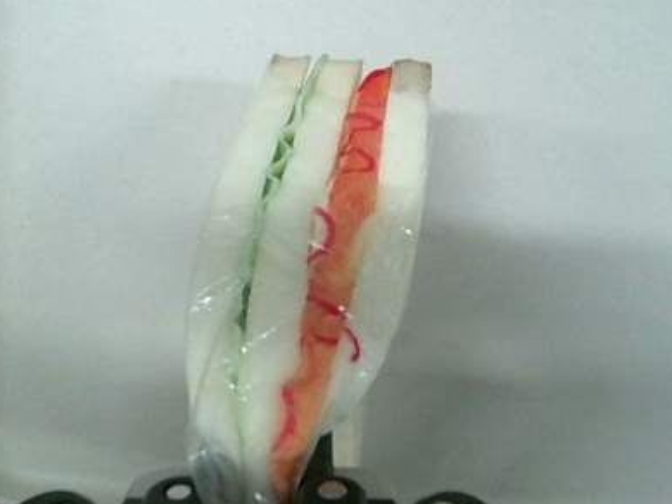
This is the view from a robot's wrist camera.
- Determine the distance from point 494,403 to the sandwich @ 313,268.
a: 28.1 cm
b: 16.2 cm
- b
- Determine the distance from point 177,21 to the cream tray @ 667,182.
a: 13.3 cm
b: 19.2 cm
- b
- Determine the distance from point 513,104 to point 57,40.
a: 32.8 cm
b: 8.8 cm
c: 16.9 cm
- c
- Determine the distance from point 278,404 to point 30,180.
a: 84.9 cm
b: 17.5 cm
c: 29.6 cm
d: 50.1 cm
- b
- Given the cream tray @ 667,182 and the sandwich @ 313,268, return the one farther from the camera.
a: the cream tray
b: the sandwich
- a
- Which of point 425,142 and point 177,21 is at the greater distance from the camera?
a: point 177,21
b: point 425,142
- a
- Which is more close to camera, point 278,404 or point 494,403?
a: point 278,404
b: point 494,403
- a
